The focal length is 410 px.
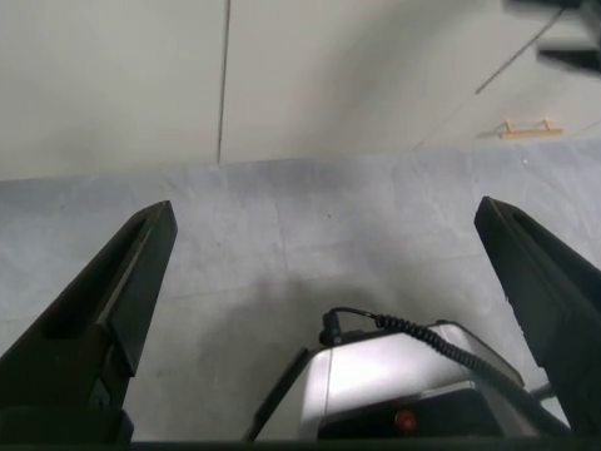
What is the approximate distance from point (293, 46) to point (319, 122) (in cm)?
20.2

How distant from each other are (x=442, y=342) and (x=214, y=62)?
49.0 centimetres

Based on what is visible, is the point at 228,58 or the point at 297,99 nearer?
the point at 228,58

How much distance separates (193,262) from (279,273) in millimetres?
169

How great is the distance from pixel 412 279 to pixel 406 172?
0.251m

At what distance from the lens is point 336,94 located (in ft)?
1.953

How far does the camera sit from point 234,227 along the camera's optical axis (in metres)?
0.823

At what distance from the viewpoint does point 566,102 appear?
792mm

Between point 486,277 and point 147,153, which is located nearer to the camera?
point 147,153

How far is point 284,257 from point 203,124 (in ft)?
1.078

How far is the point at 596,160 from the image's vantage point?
1.112 metres

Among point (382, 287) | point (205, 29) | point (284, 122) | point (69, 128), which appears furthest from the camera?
point (382, 287)

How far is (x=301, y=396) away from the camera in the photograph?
1.798ft

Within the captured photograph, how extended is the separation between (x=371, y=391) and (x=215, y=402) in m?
0.312

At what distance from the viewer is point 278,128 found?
0.661 meters

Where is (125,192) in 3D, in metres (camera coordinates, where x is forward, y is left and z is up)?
(0.792, 0.339, 0.065)

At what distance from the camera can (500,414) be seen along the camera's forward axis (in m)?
0.589

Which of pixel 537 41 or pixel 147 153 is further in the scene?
pixel 147 153

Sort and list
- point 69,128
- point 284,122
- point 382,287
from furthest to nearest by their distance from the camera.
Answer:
point 382,287 > point 284,122 > point 69,128

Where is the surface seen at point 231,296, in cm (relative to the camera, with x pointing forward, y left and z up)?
(78.4, 13.4, -13.5)

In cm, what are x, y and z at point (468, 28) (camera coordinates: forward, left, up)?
(50.8, -20.8, 24.4)

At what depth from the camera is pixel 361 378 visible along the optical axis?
0.567 meters

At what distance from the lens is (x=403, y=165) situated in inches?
37.46
